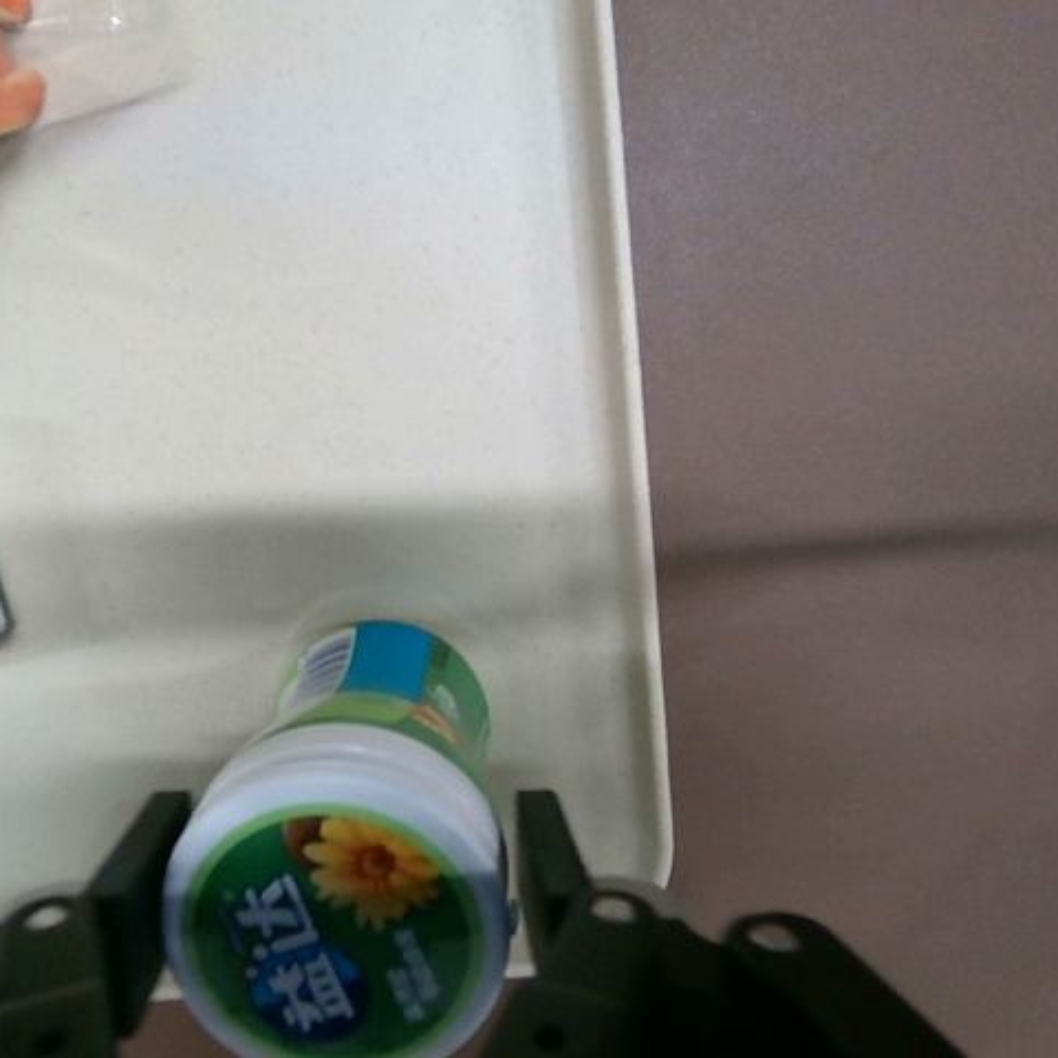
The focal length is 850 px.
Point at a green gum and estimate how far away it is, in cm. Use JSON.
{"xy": [336, 926], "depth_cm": 12.6}
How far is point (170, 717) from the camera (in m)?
0.212
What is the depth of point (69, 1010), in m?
0.081
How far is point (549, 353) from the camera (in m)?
0.189
